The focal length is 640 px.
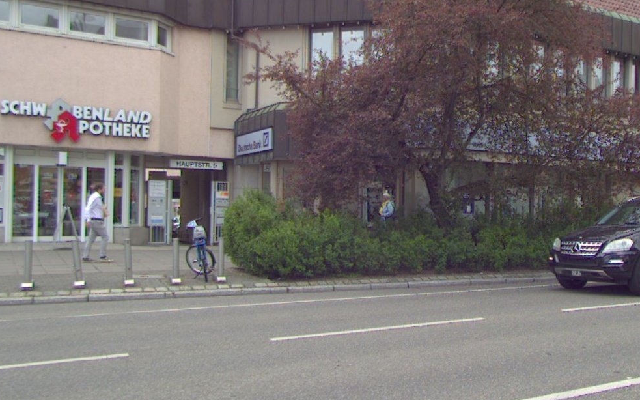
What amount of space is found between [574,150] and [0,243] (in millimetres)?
14860

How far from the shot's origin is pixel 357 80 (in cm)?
1494

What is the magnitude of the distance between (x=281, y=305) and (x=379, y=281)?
3.72m

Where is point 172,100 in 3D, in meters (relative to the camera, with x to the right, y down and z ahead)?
(-4.71, -3.07, 20.94)

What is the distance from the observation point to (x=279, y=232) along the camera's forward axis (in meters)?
12.4

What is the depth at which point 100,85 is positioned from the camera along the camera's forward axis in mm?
19305

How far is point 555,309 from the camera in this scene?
27.8 ft

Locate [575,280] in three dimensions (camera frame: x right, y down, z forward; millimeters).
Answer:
(5139, 1551, 12542)

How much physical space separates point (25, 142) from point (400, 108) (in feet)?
38.9

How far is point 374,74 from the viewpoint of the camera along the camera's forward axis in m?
14.3

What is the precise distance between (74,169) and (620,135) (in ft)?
59.9

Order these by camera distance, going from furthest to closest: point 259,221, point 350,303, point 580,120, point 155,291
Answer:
point 580,120 → point 259,221 → point 155,291 → point 350,303

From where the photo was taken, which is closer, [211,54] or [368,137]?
[368,137]

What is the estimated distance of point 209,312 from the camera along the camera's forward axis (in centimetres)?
868

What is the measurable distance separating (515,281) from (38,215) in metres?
17.0

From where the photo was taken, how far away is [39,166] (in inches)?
748

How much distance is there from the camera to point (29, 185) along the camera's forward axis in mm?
22713

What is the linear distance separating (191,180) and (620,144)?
17.2 metres

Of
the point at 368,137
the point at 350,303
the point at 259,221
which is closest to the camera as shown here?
the point at 350,303

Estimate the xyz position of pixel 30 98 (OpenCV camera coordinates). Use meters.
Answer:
(-8.00, -2.71, 18.39)

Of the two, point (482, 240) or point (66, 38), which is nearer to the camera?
point (482, 240)

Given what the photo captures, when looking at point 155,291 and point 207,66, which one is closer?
point 155,291

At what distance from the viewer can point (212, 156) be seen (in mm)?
21949
